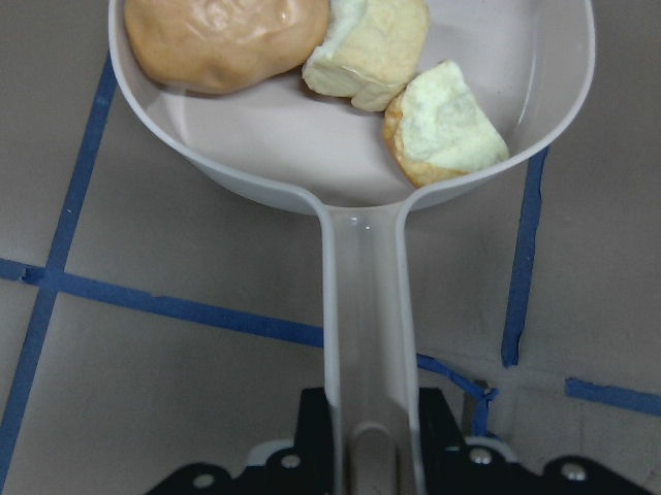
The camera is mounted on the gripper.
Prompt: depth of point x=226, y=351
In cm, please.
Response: 24.5 cm from the camera.

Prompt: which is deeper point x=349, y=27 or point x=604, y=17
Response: Point x=604, y=17, I'd say.

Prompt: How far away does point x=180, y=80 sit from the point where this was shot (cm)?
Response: 22.1 cm from the camera.

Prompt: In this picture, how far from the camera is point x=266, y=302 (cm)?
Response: I'd estimate 25.0 cm.

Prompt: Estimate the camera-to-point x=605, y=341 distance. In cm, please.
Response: 24.7 cm, roughly.

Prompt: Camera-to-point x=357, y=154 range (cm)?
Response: Maybe 24.2 cm.

